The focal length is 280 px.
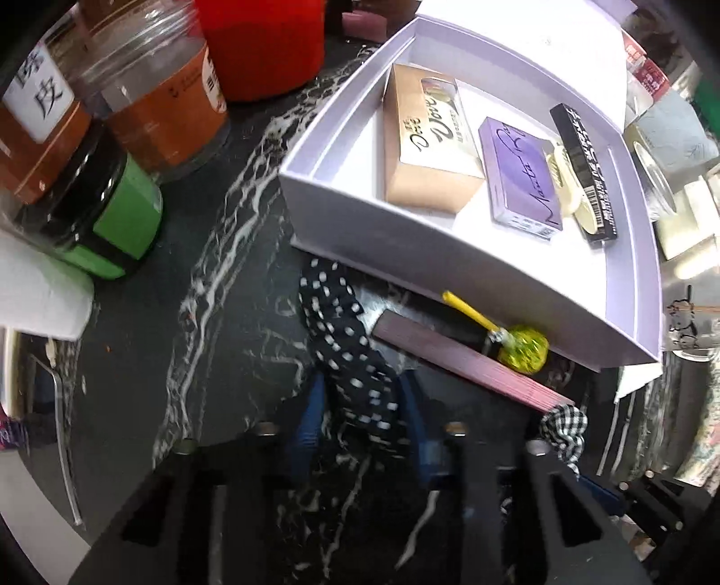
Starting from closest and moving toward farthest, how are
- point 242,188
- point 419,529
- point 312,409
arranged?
point 312,409
point 419,529
point 242,188

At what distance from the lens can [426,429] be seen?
0.257 ft

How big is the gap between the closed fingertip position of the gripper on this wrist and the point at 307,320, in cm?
3.6

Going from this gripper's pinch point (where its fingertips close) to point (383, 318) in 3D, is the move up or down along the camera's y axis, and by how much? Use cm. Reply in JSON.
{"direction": "up", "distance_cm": 2.9}

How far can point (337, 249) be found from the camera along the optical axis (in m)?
0.130

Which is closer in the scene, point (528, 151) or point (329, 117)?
point (329, 117)

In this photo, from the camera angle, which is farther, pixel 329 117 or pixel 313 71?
pixel 313 71

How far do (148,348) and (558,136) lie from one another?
0.380 m

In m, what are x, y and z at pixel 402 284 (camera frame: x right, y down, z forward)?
(0.022, -0.010, 0.138)

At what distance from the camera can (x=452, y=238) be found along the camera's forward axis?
0.280 feet

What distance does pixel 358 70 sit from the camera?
102 millimetres

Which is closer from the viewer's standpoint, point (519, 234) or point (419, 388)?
point (419, 388)

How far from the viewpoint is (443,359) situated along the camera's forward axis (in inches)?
4.85

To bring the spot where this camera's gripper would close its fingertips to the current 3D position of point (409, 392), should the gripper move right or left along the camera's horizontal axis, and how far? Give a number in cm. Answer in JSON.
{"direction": "right", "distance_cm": 2.0}

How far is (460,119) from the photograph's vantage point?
0.393ft

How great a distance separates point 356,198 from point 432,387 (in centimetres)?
9.7

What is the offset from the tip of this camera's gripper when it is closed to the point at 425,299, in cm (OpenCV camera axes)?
(3.5, -3.7, 1.0)

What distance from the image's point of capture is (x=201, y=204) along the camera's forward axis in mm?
143

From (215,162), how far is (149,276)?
0.086 m

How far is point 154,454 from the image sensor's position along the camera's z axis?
0.109 metres

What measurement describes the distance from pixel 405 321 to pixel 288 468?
81mm

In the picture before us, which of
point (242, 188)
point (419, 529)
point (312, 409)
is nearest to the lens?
point (312, 409)

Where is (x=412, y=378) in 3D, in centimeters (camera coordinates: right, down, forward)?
(2.2, 3.0, 10.8)

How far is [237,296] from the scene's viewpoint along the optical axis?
13.3 centimetres

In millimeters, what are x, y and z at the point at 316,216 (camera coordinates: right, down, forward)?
(-17, -35, 105)

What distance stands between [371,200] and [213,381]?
113mm

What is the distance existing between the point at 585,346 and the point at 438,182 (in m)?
0.120
